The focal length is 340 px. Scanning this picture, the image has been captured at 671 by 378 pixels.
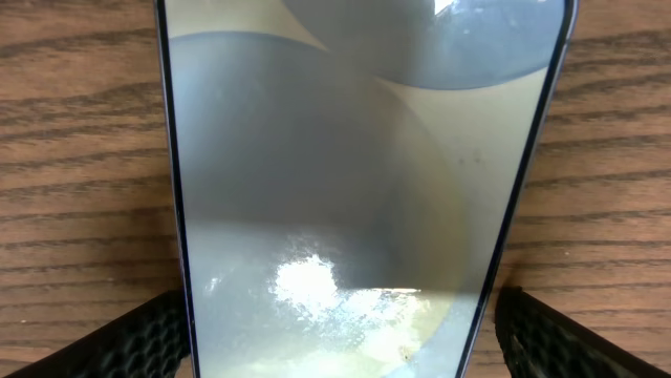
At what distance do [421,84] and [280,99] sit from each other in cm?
2.9

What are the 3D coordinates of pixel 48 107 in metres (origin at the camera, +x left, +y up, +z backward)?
(0.065, 0.018, -0.076)

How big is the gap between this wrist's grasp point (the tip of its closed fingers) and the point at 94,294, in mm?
68

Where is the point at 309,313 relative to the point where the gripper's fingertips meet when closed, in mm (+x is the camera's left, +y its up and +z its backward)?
(6, 0, 3)

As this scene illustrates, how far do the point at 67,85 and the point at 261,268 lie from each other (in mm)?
60

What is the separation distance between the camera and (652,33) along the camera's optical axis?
69mm

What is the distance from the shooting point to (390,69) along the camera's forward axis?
69mm

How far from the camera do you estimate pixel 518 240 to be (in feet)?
0.287

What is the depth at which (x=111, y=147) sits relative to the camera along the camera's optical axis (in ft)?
0.260

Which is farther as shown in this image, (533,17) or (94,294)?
(94,294)

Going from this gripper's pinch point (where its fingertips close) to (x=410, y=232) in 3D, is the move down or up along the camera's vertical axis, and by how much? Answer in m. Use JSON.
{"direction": "up", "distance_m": 0.023}

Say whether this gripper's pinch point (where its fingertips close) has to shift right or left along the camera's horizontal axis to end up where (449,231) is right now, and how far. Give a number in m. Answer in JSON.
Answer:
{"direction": "right", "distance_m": 0.029}

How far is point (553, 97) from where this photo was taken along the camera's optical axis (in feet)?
0.242

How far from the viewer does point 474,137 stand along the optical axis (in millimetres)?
74

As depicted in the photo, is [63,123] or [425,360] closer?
[63,123]

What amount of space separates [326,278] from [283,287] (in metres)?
0.012

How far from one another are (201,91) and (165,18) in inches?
0.61

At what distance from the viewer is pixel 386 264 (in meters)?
0.086

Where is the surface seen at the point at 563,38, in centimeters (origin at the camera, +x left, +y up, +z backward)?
(-4.6, 3.1, -6.9)

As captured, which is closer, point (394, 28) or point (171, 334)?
point (394, 28)

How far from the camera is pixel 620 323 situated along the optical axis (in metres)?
0.098

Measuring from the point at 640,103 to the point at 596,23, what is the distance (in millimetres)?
21

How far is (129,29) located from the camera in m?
0.070

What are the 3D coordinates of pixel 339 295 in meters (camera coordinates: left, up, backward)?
(-0.001, -0.028, -0.090)

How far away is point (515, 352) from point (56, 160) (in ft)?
0.394
